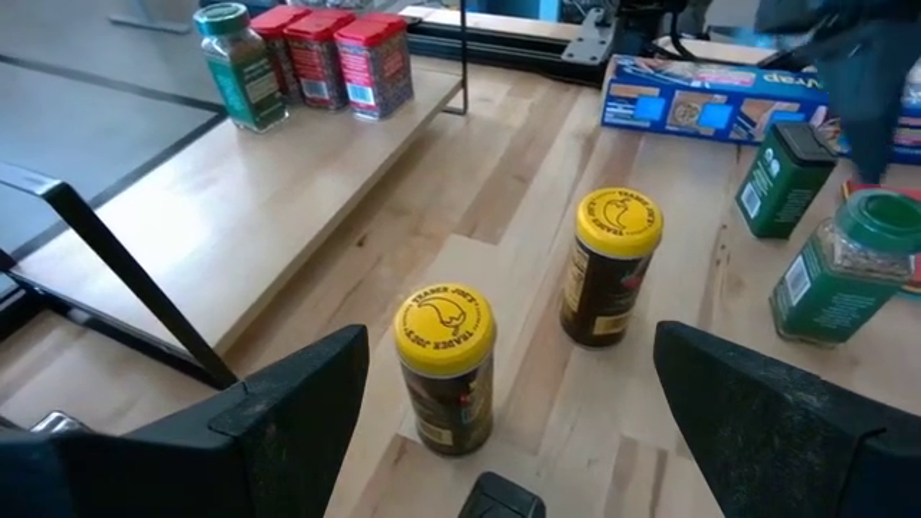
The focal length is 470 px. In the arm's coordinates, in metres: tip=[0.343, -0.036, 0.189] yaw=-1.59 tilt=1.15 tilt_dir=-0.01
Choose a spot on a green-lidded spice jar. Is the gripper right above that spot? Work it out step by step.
Green-lidded spice jar: pixel (852, 268)
Spot straight below the gripper: (494, 510)
Gap right in the picture ≈ 0.217 m
Gap up in the picture ≈ 0.127 m
Picture right, in the arm's axes = (cos(yaw), sin(yaw)) = (cos(-1.59), sin(-1.59)) = (-0.019, -1.000)
Picture up, in the arm's axes = (-sin(yaw), cos(yaw)) = (1.000, -0.019)
Move = gap right × picture right + gap up × picture up = 0.217 × (-0.019, -1.000) + 0.127 × (1.000, -0.019) = (0.123, -0.219) m
Goal = tip + move = (0.343, -0.036) + (0.123, -0.219) = (0.466, -0.255) m
Distance to move = √(0.123² + (-0.219)²) = 0.251 m
Lined up (within 0.02 m)? 0.251 ≥ 0.02, so no
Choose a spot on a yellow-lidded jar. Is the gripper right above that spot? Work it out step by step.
Yellow-lidded jar: pixel (442, 321)
Spot straight below the gripper: (494, 510)
Gap right in the picture ≈ -0.021 m
Gap up in the picture ≈ 0.072 m
Picture right, in the arm's axes = (cos(yaw), sin(yaw)) = (cos(-1.59), sin(-1.59)) = (-0.019, -1.000)
Picture up, in the arm's axes = (-sin(yaw), cos(yaw)) = (1.000, -0.019)
Move = gap right × picture right + gap up × picture up = -0.021 × (-0.019, -1.000) + 0.072 × (1.000, -0.019) = (0.072, 0.020) m
Goal = tip + move = (0.343, -0.036) + (0.072, 0.020) = (0.415, -0.016) m
Distance to move = √(0.072² + 0.020²) = 0.075 m
Lined up (within 0.02 m)? 0.075 ≥ 0.02, so no
